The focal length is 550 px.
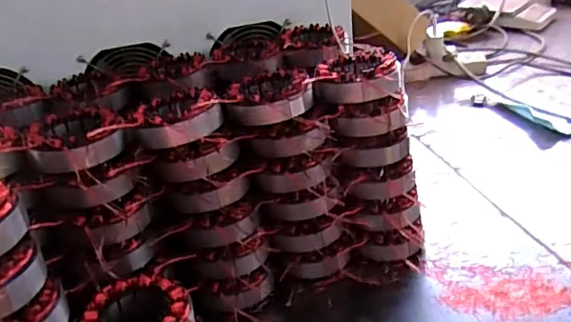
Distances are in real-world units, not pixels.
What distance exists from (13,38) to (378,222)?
0.469m

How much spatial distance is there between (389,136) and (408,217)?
10.5cm

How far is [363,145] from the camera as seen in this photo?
0.578m

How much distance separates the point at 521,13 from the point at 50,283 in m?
1.294

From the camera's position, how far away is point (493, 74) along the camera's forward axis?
3.627 feet

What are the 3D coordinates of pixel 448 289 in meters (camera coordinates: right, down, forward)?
(0.172, 0.135, 0.577)

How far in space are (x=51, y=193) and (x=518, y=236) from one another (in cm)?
50.7

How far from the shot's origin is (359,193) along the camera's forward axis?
58.6 centimetres

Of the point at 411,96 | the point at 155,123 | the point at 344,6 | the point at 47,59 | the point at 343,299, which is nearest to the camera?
the point at 155,123

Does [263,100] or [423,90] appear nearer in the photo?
[263,100]

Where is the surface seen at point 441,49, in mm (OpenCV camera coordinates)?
(314, -225, 1101)

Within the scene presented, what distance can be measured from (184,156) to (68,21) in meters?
0.259

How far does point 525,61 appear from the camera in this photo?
44.62 inches

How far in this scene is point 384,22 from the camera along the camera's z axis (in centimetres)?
110.2

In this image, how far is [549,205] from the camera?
0.685 m

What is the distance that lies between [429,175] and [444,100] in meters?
0.293

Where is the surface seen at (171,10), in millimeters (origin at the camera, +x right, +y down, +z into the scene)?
(-141, -187, 678)

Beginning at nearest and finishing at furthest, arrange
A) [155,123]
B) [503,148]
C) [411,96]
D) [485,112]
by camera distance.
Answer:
1. [155,123]
2. [503,148]
3. [485,112]
4. [411,96]

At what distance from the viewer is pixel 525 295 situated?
553mm

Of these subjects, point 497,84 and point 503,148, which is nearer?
point 503,148

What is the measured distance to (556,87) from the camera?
101.3cm

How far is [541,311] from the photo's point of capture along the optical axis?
53.3 cm
